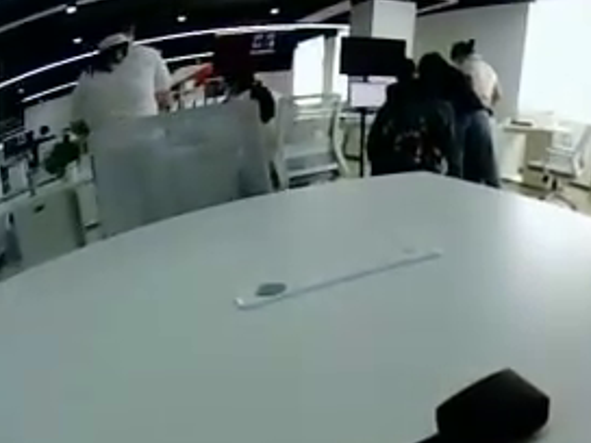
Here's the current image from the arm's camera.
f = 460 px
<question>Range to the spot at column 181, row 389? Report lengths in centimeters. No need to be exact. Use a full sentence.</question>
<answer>Seen from the camera, the spot at column 181, row 389 lies at a depth of 38 centimeters.</answer>
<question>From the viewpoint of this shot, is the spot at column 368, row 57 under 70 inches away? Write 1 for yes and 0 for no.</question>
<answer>0</answer>
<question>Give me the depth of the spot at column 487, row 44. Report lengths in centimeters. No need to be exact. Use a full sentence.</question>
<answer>The spot at column 487, row 44 appears at a camera distance of 536 centimeters.</answer>
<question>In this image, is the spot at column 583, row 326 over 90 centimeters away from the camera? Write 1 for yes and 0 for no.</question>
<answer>0</answer>
